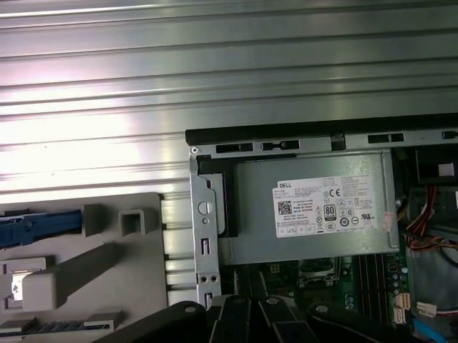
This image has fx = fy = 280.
Operator: Is there a power supply in view?
Robot: yes
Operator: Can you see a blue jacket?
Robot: no
